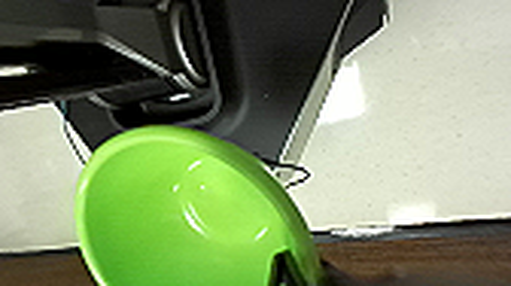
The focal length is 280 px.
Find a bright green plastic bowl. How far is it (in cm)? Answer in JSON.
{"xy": [190, 220], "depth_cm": 17.8}
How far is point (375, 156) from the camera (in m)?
0.72
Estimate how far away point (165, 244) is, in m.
0.17
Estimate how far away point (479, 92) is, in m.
0.61
